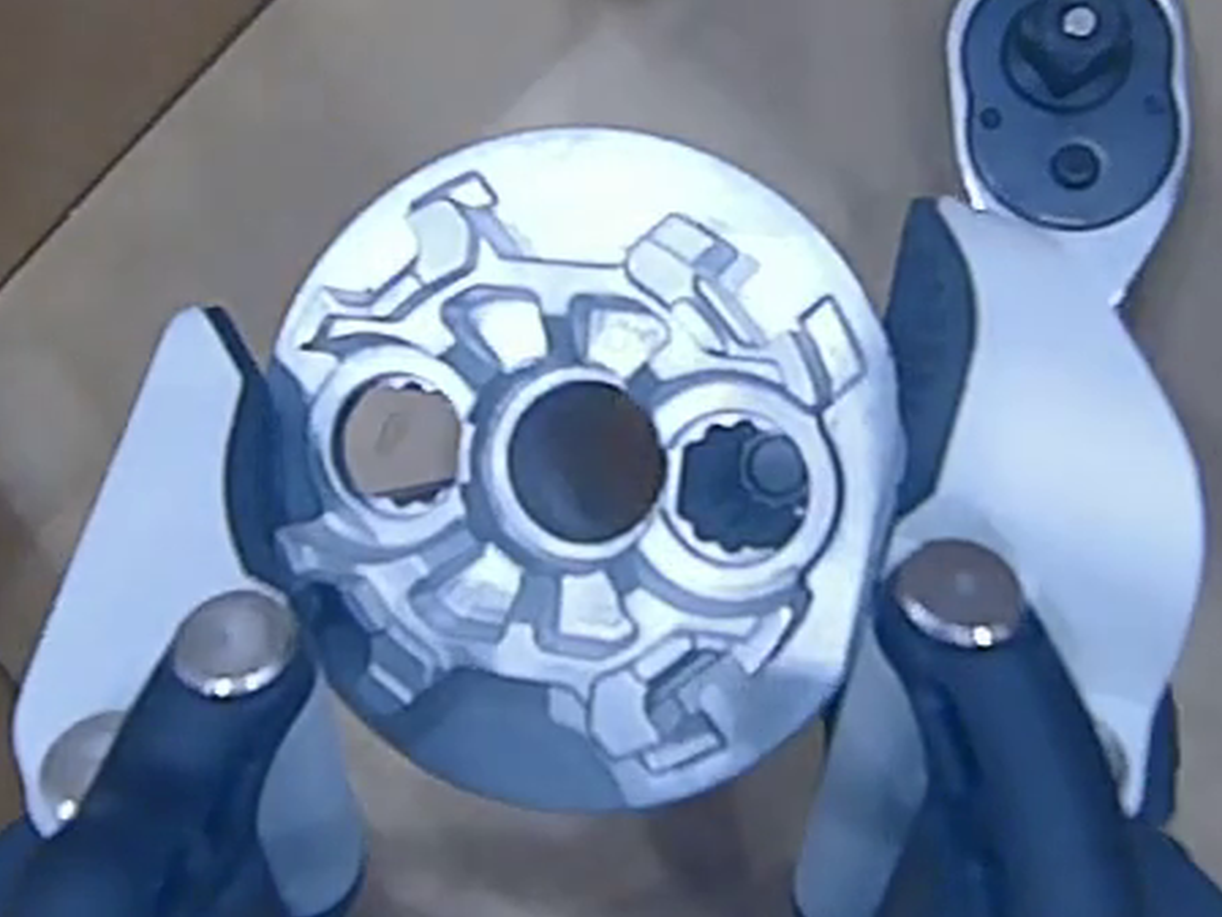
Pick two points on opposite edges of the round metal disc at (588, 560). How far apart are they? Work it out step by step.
True span: about 5.6 cm
Opposite edges: (581, 128), (593, 808)
Span in pixels = sqrt((593 - 581)^2 + (808 - 128)^2) = 680 px
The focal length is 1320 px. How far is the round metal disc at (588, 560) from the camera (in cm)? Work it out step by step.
Depth = focal length * true span / span in pixels = 1320 * 5.6 / 680 = 10.9 cm
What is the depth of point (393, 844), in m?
0.20
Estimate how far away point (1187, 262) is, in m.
0.18
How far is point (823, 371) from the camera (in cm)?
10.9
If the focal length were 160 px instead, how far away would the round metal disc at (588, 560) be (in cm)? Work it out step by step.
Depth = focal length * true span / span in pixels = 160 * 5.6 / 680 = 1.3 cm
